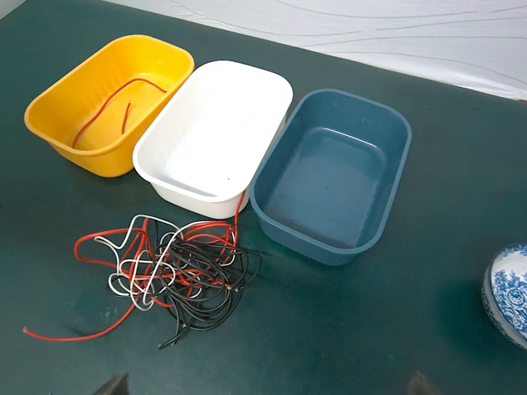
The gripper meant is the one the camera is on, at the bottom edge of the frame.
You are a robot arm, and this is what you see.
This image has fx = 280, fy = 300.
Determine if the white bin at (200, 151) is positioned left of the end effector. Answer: yes
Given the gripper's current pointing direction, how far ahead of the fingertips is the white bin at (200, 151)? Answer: About 39.4 centimeters along the axis.
